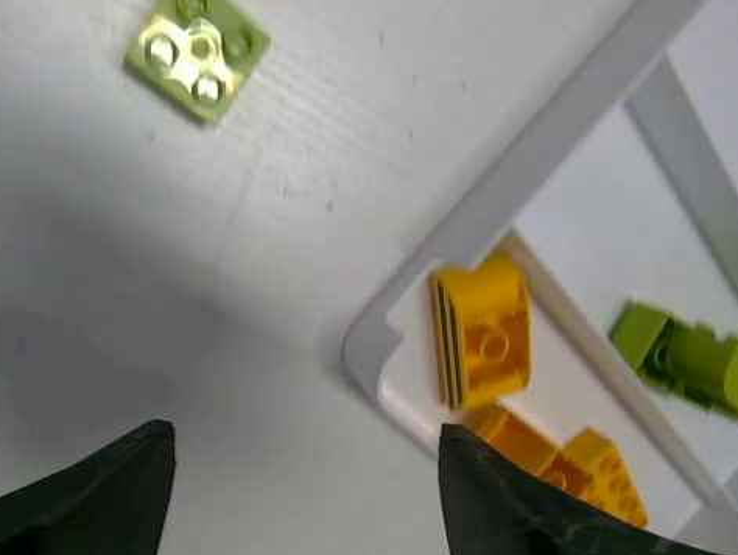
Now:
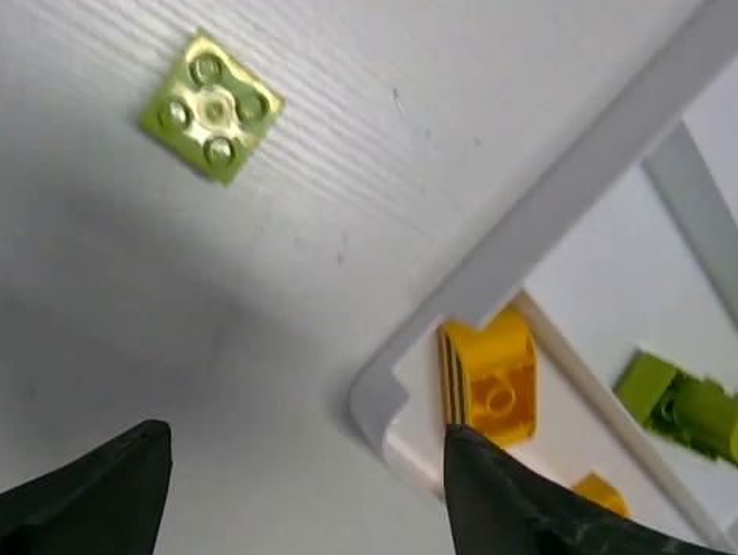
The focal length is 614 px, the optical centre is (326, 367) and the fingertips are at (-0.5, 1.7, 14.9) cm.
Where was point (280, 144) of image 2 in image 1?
[267, 87]
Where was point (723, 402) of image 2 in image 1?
[714, 348]
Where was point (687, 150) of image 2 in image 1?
[670, 88]
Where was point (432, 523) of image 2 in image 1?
[429, 477]
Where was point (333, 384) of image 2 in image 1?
[328, 336]
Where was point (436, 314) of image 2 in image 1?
[428, 260]
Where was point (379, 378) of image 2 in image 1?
[372, 326]
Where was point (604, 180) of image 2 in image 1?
[590, 119]
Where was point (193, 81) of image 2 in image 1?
[178, 17]
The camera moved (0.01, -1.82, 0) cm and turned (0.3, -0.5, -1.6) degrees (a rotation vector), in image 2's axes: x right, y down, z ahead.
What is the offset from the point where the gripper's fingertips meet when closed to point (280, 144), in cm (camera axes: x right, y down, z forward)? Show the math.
Match in image 1: (267, 87)
Lens distortion: small
With the camera's turn undone = (267, 87) rotated by (-0.3, 0.5, 1.6) degrees = (280, 90)
Shift in y = 90 - 144 = -54 px
Pixels from centre = 90 - 367 = -277 px
Depth = (focal length * move down - pixels from centre * move ahead) / shift = (614 * (-1.82) - (-277) * 0) / (-54) = (-1117.48 - 0) / (-54) = -1117.48 / (-54) = 20.7 cm
Right of the camera = (x - centre x) * depth / focal length = (280 - 326) * 20.7 / 614 = -1.6 cm
Down from the camera = (y - centre y) * depth / focal length = (144 - 367) * 20.7 / 614 = -7.5 cm
From the fingertips = (right, down, depth) - fingertips = (-1.6, -7.5, 20.7) - (-0.5, 1.7, 14.9) = (-1.1, -9.2, 5.8) cm
Would the fingertips close on that exact spot? no
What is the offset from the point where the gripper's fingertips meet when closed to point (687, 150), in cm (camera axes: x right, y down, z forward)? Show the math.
Match in image 1: (670, 88)
Lens distortion: small
With the camera's turn undone = (670, 88) rotated by (-0.3, 0.5, 1.6) degrees = (684, 100)
Shift in y = 100 - 150 = -50 px
Pixels from centre = 100 - 367 = -267 px
Depth = (focal length * move down - pixels from centre * move ahead) / shift = (614 * (-1.82) - (-267) * 0) / (-50) = (-1117.48 - 0) / (-50) = -1117.48 / (-50) = 22.3 cm
Right of the camera ~ 13.3 cm
Down from the camera ~ -8.0 cm
From the fingertips = (right, down, depth) - fingertips = (13.3, -8.0, 22.3) - (-0.5, 1.7, 14.9) = (13.8, -9.7, 7.4) cm
Would the fingertips close on that exact spot? no
